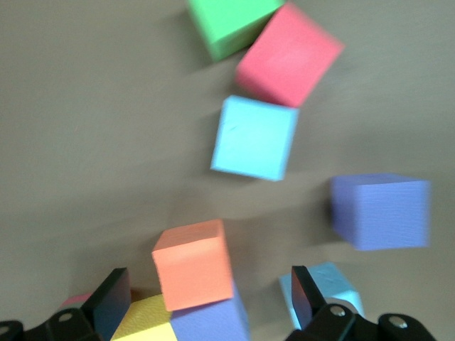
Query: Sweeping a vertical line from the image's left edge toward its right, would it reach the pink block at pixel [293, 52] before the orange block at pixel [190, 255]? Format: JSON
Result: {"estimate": "no"}
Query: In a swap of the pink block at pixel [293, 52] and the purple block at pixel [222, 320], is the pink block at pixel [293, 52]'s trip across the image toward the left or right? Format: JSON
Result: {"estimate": "left"}
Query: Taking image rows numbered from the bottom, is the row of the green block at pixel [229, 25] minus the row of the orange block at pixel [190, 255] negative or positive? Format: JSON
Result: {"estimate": "positive"}
